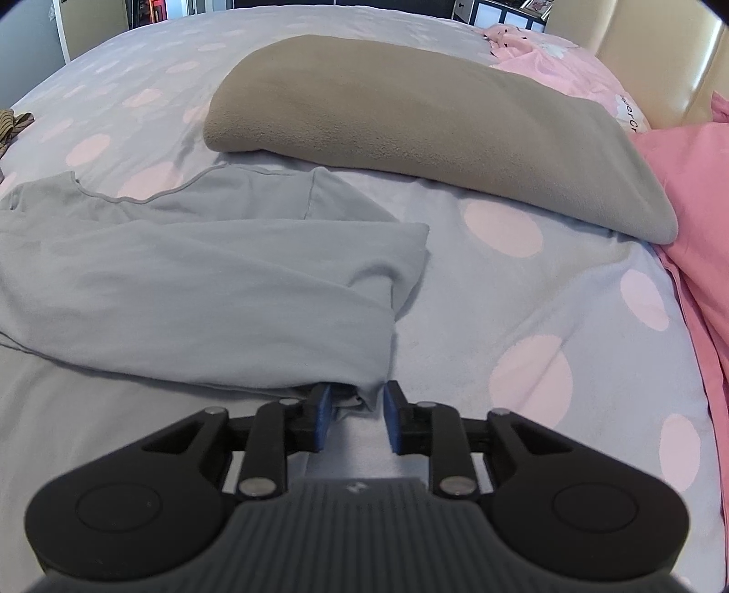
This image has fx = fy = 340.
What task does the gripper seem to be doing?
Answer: It seems to be folding or handling a piece of grey cloth on a bed.
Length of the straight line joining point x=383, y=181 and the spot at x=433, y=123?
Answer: about 2.7in
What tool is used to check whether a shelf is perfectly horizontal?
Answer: A spirit level.
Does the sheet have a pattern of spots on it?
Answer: Yes, it has pale pink spots on a light grey background.
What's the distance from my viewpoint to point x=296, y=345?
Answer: about 5.8in
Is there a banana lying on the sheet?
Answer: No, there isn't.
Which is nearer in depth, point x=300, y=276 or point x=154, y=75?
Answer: point x=300, y=276
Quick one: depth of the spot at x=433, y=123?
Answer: about 10.0in
